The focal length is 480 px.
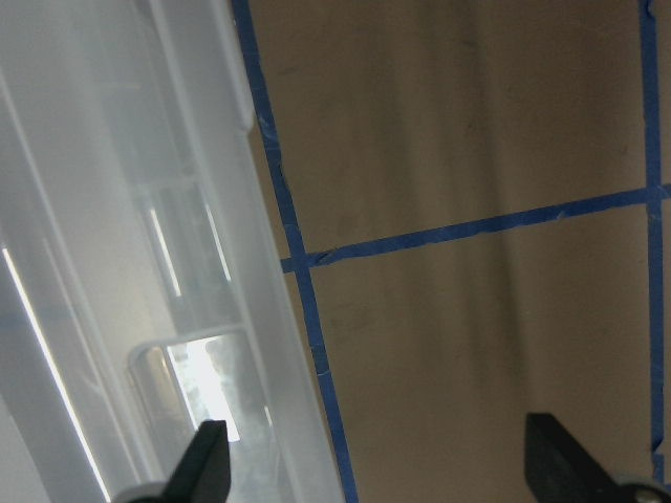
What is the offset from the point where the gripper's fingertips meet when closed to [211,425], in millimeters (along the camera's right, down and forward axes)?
(-48, -9, -20)

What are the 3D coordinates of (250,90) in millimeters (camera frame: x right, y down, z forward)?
(-56, -96, 296)

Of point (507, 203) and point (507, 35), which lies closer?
point (507, 35)

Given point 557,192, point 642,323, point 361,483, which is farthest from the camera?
point 361,483

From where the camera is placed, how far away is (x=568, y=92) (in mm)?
300

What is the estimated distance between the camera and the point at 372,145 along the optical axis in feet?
1.003

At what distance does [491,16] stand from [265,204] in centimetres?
17.8

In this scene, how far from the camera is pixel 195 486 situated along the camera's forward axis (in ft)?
0.365

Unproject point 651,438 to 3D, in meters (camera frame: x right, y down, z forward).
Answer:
(0.236, 0.145, 0.366)

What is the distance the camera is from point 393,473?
369 mm

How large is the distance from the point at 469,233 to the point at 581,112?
0.101 metres

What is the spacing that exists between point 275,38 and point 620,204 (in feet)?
0.804

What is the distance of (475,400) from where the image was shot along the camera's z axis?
35.5 cm

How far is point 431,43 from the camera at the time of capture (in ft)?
0.954

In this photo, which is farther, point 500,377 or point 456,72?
point 500,377

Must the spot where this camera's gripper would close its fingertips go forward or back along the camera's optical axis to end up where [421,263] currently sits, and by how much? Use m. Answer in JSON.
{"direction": "forward", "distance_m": 0.167}

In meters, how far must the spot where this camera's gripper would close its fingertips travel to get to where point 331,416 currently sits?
0.207

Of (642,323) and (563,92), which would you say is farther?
(642,323)

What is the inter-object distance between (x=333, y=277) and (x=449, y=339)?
3.68 inches

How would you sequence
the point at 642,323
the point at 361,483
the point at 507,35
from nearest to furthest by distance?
the point at 507,35 → the point at 642,323 → the point at 361,483

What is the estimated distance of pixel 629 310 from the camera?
1.111 ft

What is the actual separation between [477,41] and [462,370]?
0.220 m

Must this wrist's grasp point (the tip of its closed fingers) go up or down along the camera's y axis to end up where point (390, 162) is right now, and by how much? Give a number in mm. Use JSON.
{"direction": "up", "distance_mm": 114}

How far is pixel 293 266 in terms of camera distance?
0.325 meters

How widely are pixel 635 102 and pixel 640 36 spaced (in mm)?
39

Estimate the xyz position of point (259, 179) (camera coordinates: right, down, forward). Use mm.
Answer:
(-53, -44, 310)

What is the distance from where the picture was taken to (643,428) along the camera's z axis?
0.364 m
